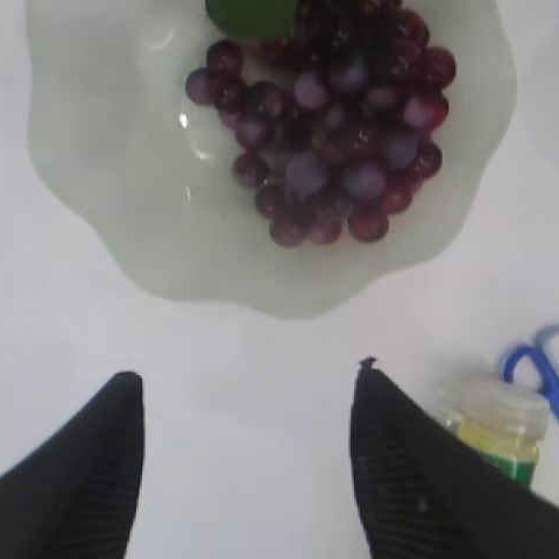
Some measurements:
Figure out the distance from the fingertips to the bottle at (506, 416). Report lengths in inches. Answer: Something like 8.7 inches.
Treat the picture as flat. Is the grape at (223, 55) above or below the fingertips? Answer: The grape at (223, 55) appears above the fingertips in the picture.
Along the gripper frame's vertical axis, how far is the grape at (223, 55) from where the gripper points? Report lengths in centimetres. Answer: Go 6.6 centimetres up.
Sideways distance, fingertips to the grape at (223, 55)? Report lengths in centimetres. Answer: Looks like 1.1 centimetres to the left.
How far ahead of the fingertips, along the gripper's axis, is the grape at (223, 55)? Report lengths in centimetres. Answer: That'd be 19.6 centimetres.
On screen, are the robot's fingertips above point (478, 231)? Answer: No.
